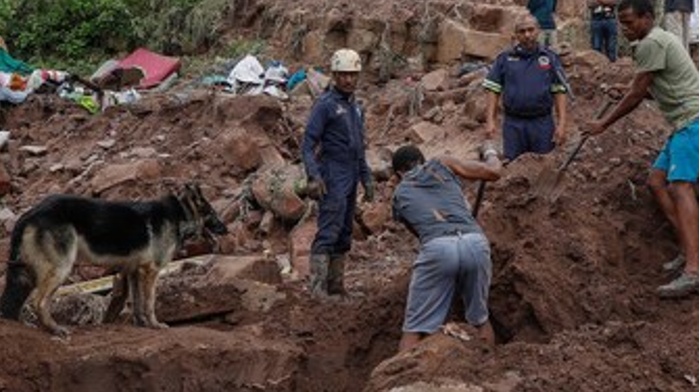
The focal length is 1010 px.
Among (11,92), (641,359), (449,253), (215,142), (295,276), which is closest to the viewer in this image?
(641,359)

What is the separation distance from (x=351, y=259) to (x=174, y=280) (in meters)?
2.12

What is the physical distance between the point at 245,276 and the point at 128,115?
7.37 metres

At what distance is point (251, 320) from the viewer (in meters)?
6.78

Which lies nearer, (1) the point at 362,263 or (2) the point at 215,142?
(1) the point at 362,263

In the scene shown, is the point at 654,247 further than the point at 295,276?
No

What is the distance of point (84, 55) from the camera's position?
19.1 m

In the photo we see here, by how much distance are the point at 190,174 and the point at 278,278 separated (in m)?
4.22

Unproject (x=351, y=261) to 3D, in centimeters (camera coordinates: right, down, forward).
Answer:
(2, 59, 926)

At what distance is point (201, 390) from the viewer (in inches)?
223

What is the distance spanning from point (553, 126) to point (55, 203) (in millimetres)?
4285

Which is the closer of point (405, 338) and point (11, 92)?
point (405, 338)

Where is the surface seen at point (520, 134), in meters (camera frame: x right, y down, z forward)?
(1.41, -0.51, 8.28)

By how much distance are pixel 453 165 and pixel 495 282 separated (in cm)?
90

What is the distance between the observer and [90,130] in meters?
14.2

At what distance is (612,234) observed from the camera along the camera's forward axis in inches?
285

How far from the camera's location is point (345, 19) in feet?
54.6

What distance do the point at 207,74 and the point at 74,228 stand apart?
36.4ft

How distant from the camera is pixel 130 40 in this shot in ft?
62.9

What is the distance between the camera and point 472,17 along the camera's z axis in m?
15.3

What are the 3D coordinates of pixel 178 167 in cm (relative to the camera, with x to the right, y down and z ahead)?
(-199, -33, 1175)

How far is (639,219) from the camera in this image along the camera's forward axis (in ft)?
24.4

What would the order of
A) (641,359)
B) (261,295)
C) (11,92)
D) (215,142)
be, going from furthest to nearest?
(11,92) > (215,142) > (261,295) > (641,359)
